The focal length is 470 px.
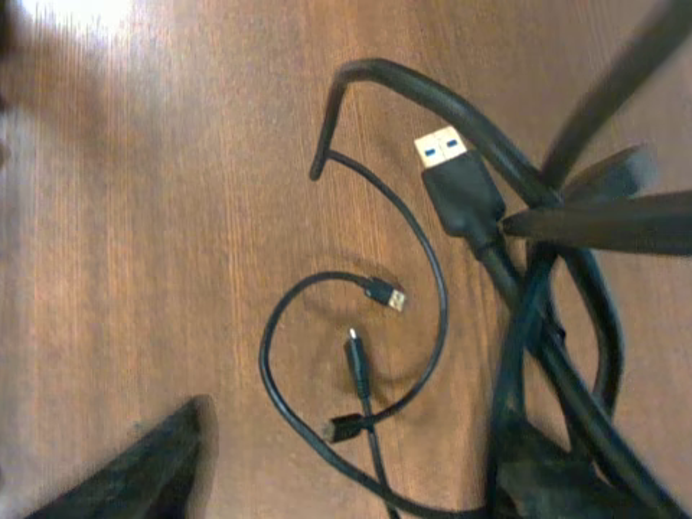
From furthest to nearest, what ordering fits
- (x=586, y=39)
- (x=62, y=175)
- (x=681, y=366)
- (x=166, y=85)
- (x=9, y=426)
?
(x=586, y=39), (x=681, y=366), (x=166, y=85), (x=62, y=175), (x=9, y=426)

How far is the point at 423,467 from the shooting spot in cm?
31.9

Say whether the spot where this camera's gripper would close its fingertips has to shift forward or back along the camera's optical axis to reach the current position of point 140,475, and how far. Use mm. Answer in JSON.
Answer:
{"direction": "back", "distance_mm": 28}

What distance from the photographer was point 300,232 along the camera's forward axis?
0.34 metres

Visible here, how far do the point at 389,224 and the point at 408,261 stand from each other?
0.03 metres

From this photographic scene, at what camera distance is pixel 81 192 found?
12.41 inches

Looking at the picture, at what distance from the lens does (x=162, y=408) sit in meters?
0.30

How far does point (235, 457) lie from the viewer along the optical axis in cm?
29.7

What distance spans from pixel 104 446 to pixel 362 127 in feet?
0.93

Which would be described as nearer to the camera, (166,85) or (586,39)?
(166,85)

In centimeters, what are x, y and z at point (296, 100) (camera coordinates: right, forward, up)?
(-3.8, 36.2, 12.3)

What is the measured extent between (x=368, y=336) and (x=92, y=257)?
0.628 ft

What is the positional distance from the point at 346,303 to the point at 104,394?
0.540 ft

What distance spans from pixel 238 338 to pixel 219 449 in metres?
0.07

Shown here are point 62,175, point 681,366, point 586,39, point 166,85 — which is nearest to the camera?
point 62,175

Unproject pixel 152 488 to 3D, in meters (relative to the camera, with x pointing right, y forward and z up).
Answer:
(-0.029, 0.070, -0.034)

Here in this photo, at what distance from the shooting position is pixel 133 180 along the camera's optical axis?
323mm

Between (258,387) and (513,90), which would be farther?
(513,90)

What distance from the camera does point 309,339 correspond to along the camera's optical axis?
1.061 ft

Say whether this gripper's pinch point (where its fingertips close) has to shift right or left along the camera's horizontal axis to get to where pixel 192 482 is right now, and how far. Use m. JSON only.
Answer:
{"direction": "left", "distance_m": 0.031}

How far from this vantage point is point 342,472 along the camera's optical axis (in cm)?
30.8

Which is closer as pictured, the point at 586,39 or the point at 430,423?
the point at 430,423

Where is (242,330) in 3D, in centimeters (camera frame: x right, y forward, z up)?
(-6.9, 31.6, -4.8)

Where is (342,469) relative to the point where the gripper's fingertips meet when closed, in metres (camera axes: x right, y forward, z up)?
(-0.004, 0.213, -0.104)

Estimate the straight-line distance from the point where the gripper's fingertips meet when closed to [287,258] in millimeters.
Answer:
244

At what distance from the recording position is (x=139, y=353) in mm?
300

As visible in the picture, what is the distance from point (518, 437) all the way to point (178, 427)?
6.0 centimetres
